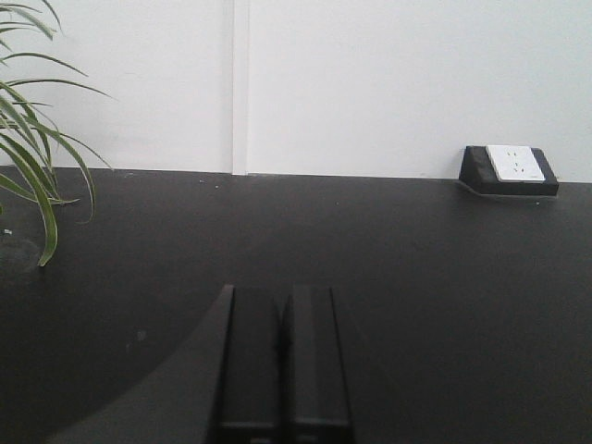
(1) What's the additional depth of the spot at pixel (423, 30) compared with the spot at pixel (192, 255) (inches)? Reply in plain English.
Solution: By about 10.2in.
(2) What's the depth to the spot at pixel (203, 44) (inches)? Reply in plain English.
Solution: It's 30.6in away.
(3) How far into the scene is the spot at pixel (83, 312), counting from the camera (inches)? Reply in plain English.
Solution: Close to 16.6in.
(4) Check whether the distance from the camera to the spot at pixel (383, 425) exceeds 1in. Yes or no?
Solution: yes
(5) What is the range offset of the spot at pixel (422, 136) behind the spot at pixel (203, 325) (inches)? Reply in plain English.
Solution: The spot at pixel (422, 136) is 30.2in farther back.
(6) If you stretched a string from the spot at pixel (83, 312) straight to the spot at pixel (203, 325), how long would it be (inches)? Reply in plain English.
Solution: Close to 14.5in.
